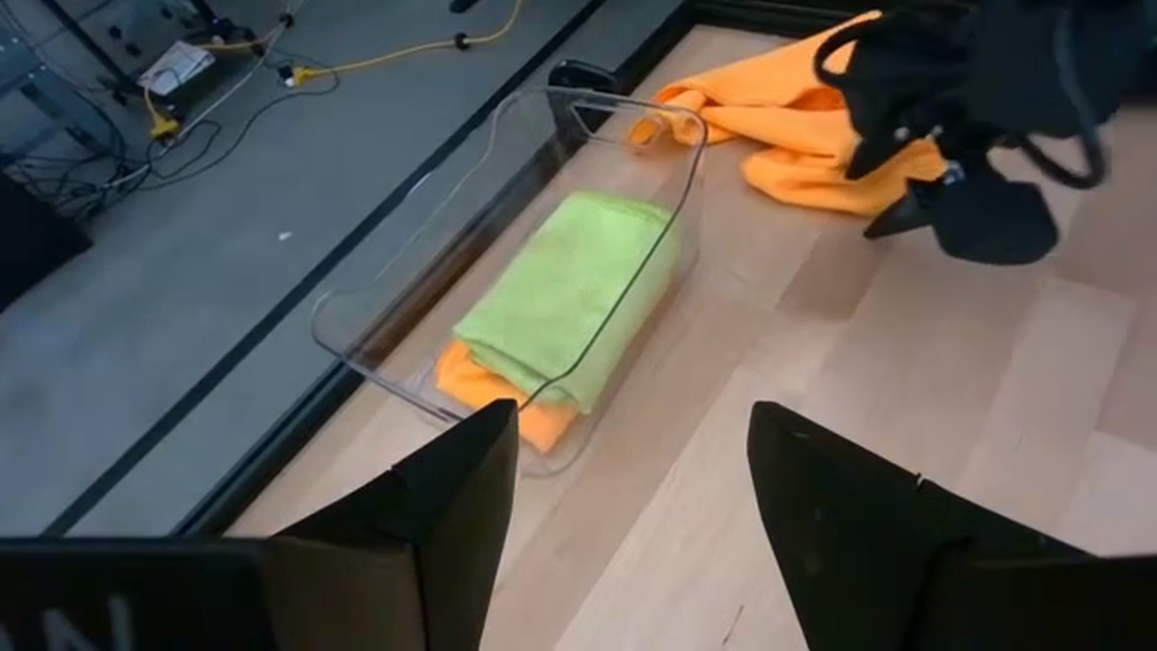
With the gripper fingers opening to 7.4 cm, is the green towel at (528, 328) narrow enough to fit between them?
(A) Yes
(B) No
B
Toward the orange cloth at (472, 386), how far does the green towel at (528, 328) need to go in each camera direction: left/right, up/down, forward/back?
(A) left: 4 cm, then down: 4 cm, then forward: 1 cm
(B) left: 4 cm, then up: 4 cm, then forward: 1 cm
(C) right: 4 cm, then down: 4 cm, then forward: 1 cm
(D) right: 4 cm, then up: 4 cm, then forward: 1 cm
A
